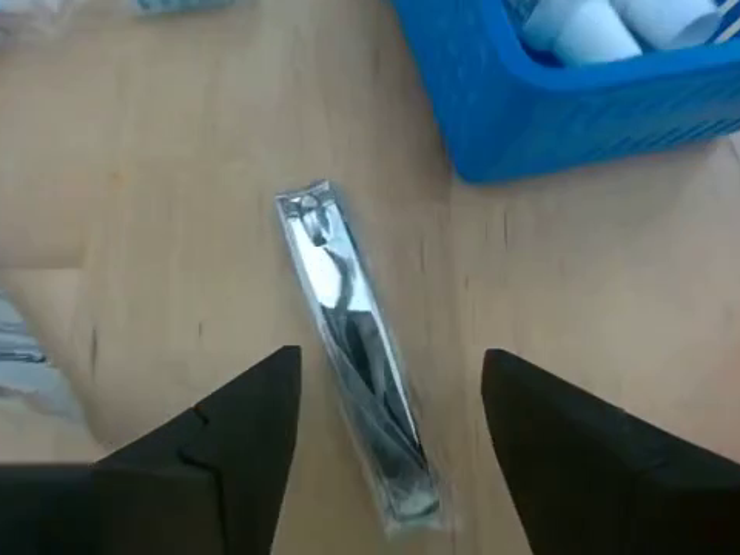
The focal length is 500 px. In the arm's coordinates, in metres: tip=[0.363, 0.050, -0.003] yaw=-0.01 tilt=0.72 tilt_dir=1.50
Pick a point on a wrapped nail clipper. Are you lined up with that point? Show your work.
Wrapped nail clipper: pixel (358, 353)
Spot straight below the gripper: (402, 365)
Error right in the picture ≈ -0.010 m
Error up in the picture ≈ 0.003 m
Picture right, in the arm's axes = (cos(yaw), sin(yaw)) = (cos(-0.01), sin(-0.01)) = (1.000, -0.010)
Picture up, in the arm's axes = (-sin(yaw), cos(yaw)) = (0.010, 1.000)
Move = error right × picture right + error up × picture up = -0.010 × (1.000, -0.010) + 0.003 × (0.010, 1.000) = (-0.010, 0.003) m
Target = tip + move = (0.363, 0.050) + (-0.010, 0.003) = (0.353, 0.053) m
Length of the move = √((-0.010)² + 0.003²) = 0.010 m
Lined up (within 0.02 m)? 0.010 < 0.02, so yes
